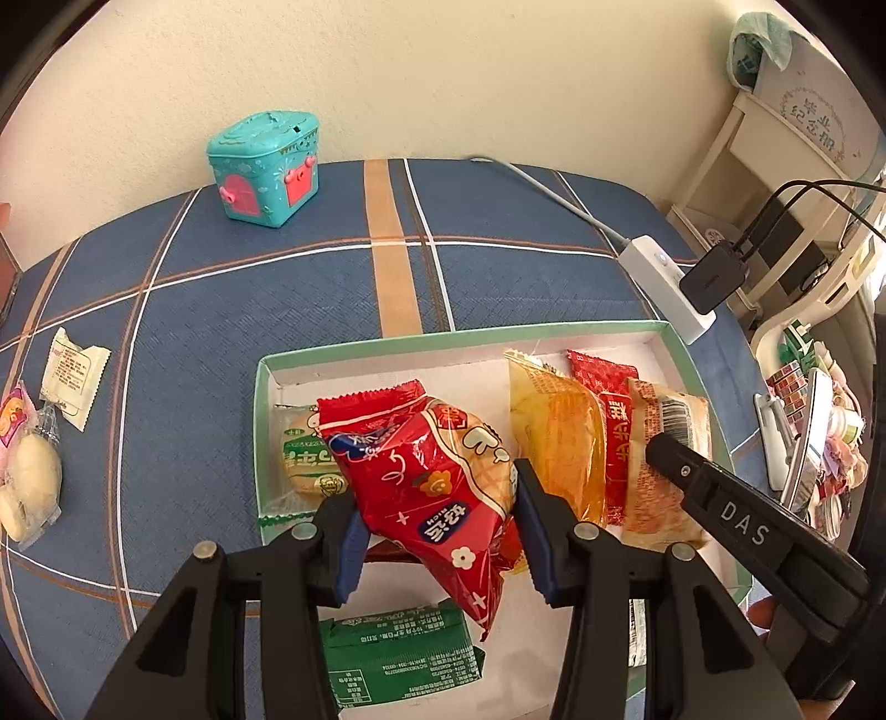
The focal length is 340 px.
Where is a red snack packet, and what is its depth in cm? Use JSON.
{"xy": [432, 476], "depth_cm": 9.0}
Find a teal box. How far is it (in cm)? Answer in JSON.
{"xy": [263, 161], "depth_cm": 18.5}
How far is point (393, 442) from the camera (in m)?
0.089
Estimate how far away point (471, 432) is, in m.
0.099
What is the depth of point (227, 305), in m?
0.202
